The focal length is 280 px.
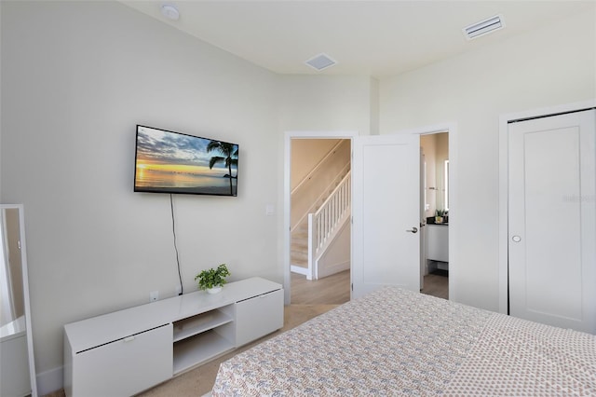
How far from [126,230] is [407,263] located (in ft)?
9.79

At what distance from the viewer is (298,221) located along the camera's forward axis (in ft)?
19.1

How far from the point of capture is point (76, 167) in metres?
2.04

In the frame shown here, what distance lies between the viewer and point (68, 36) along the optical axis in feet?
6.60

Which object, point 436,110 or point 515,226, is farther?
point 436,110

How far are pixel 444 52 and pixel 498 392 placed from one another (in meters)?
3.18

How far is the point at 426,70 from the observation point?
3.32 metres

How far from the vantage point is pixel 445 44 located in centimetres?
285

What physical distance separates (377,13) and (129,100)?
222 centimetres

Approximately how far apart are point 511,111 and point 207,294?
341cm

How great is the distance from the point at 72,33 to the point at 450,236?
3.90 m

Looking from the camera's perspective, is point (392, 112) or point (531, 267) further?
point (392, 112)

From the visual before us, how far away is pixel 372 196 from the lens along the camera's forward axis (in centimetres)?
345

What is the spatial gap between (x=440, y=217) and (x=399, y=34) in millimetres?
3334

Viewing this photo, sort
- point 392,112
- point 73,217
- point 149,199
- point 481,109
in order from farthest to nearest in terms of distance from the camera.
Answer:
1. point 392,112
2. point 481,109
3. point 149,199
4. point 73,217

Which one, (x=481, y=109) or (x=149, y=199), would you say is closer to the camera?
(x=149, y=199)

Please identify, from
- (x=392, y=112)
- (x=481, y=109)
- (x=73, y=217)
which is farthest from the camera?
(x=392, y=112)

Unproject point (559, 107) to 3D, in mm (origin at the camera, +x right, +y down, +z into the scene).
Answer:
(2311, -803, 2443)

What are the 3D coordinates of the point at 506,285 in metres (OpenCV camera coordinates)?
(2.05, 0.86, 2.72)

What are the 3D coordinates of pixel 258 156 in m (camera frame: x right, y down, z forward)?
(-0.48, -0.51, 3.33)

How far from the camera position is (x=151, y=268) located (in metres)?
2.42

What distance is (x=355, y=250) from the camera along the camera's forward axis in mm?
3516

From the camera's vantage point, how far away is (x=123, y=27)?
7.47ft
